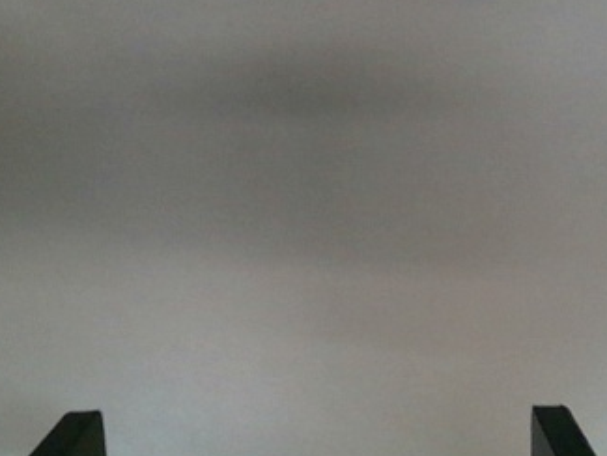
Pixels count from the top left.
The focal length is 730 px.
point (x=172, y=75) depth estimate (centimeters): 46.5
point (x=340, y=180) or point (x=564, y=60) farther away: point (x=340, y=180)
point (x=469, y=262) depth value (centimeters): 47.5
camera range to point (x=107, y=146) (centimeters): 51.1
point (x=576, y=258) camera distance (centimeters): 45.1
